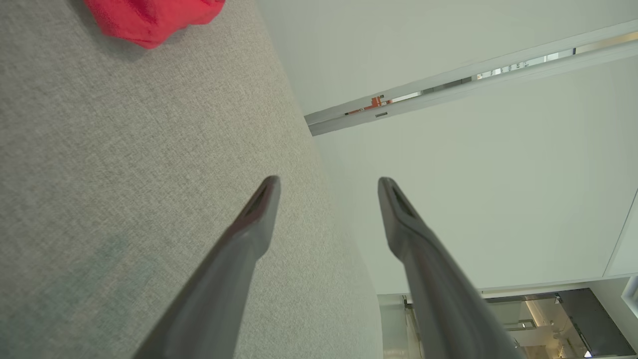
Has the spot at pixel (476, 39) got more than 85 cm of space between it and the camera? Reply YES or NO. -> NO
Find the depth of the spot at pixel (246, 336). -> 19.1 cm
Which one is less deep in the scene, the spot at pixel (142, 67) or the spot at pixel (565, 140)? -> the spot at pixel (142, 67)
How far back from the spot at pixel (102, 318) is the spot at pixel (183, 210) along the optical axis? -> 4.8 cm
